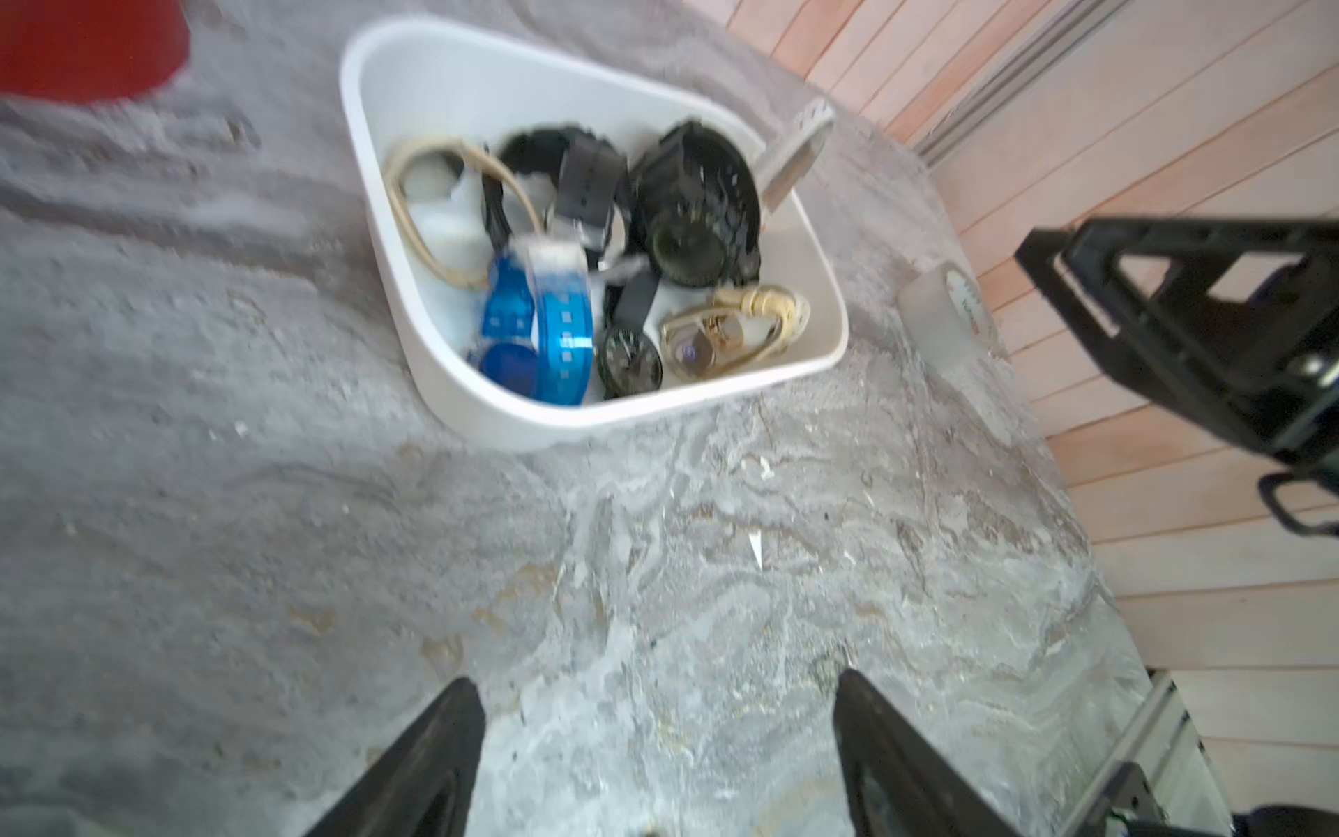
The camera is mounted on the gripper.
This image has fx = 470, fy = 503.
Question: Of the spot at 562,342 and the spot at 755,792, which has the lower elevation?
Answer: It's the spot at 755,792.

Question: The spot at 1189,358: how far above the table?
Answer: Its height is 0.181 m.

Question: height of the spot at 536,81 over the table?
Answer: It's 0.059 m up.

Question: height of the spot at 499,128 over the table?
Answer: It's 0.038 m up.

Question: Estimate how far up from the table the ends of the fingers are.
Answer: I'd estimate 0.108 m.

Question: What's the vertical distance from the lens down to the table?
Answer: The camera is at 0.199 m.

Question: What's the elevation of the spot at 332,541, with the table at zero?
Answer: It's 0.000 m up.

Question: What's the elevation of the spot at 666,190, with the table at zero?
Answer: It's 0.062 m up.

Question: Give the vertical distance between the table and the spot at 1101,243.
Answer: It's 0.176 m up.

